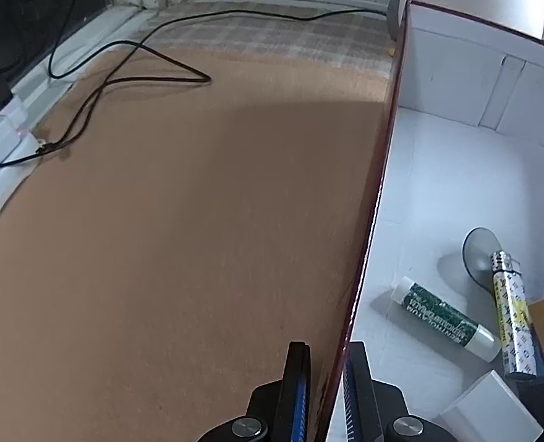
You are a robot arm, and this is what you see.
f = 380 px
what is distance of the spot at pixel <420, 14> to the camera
23.8 cm
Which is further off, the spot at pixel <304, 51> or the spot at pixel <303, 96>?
The spot at pixel <304, 51>
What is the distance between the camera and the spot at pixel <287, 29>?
41.1 cm
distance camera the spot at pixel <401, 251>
22.7 cm
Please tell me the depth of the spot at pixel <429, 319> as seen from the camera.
19.0 cm
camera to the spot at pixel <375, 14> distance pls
43.1 cm
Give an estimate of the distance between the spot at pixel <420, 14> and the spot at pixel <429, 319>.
21.7 cm
